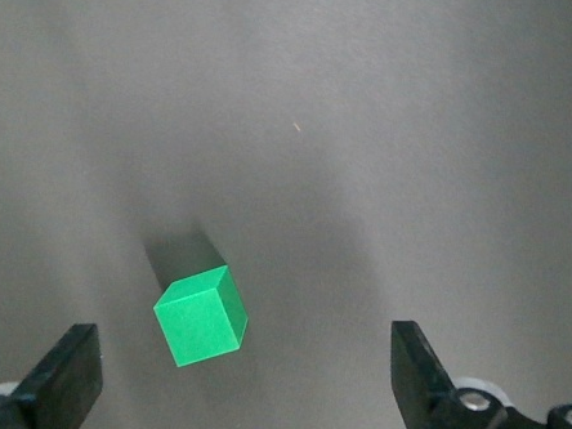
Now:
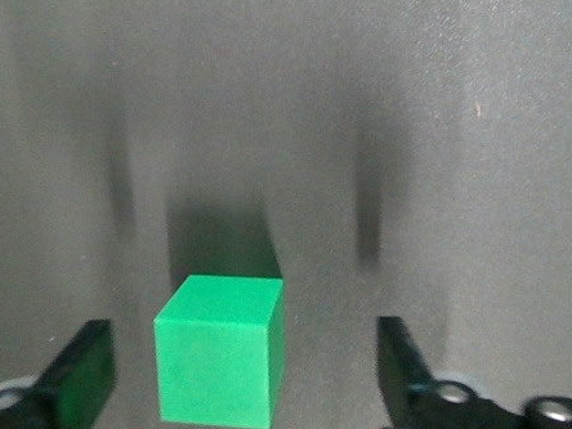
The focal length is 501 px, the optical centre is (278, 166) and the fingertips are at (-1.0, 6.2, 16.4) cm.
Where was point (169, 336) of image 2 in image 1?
[167, 315]
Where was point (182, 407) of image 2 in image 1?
[188, 354]
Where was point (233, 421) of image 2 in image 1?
[219, 351]
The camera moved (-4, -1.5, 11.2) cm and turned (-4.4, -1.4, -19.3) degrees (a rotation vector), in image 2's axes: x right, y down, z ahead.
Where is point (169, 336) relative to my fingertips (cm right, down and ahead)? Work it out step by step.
Same point in image 1: (167, 315)
Lens distortion: small
Corrected for the turn = (167, 315) rotated by (4.4, 1.4, 19.3) degrees = (146, 232)
Parallax in y = 232 - 336 = -104 px
Pixels from centre = 232 - 166 = 66 px
Depth = (focal length * move down - pixels from centre * move ahead) / parallax = (501 * (-1.5) - 66 * 11.2) / (-104) = (-751.5 - 739.2) / (-104) = -1490.7 / (-104) = 14.3 cm
Right of the camera = (x - centre x) * depth / focal length = (169 - 278) * 14.3 / 501 = -3.1 cm
Down from the camera = (y - centre y) * depth / focal length = (336 - 166) * 14.3 / 501 = 4.9 cm
Offset = (right, down, depth) - fingertips = (-3.1, 4.9, 14.3) - (-1.0, 6.2, 16.4) = (-2.1, -1.3, -2.1) cm
Would the fingertips close on that exact spot? maybe
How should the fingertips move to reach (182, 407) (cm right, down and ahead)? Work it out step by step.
Same point in image 1: (188, 354)
Lens distortion: small
Corrected for the turn = (188, 354) rotated by (4.4, 1.4, 19.3) degrees = (153, 274)
Parallax in y = 274 - 407 = -133 px
Pixels from centre = 274 - 166 = 108 px
Depth = (focal length * move down - pixels from centre * move ahead) / parallax = (501 * (-1.5) - 108 * 11.2) / (-133) = (-751.5 - 1209.6) / (-133) = -1961.1 / (-133) = 14.7 cm
Right of the camera = (x - centre x) * depth / focal length = (182 - 278) * 14.7 / 501 = -2.8 cm
Down from the camera = (y - centre y) * depth / focal length = (407 - 166) * 14.7 / 501 = 7.1 cm
Offset = (right, down, depth) - fingertips = (-2.8, 7.1, 14.7) - (-1.0, 6.2, 16.4) = (-1.8, 0.9, -1.7) cm
Would the fingertips close on that exact spot? yes
